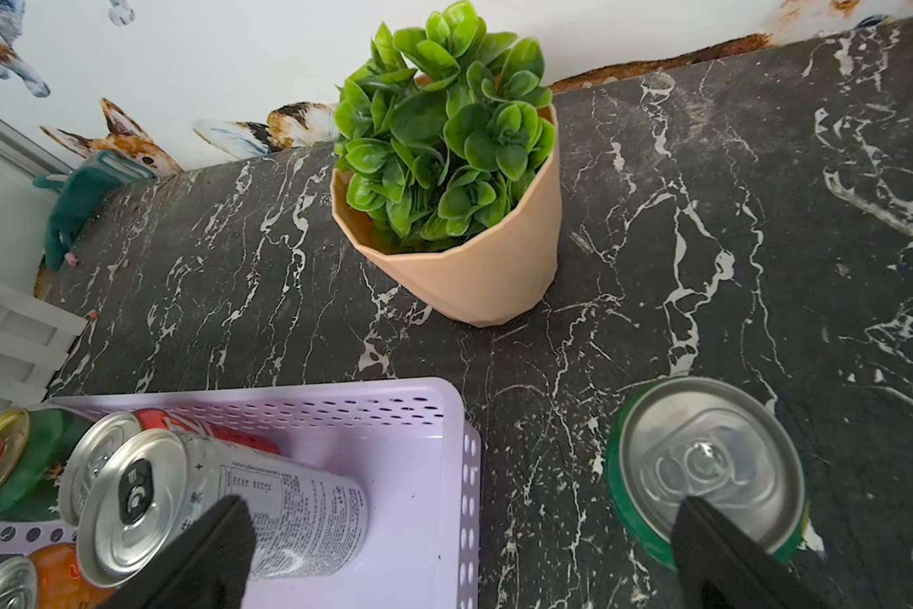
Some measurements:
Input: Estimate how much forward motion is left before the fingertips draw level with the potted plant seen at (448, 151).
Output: About 15.8 cm, forward only.
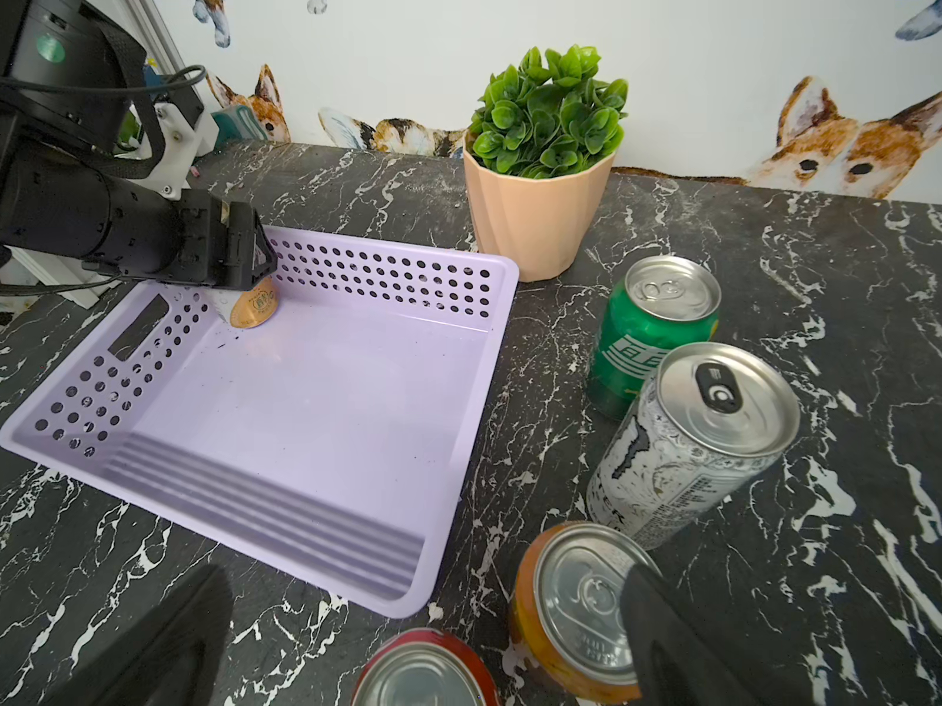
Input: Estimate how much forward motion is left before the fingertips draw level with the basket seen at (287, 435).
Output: About 22.8 cm, forward only.
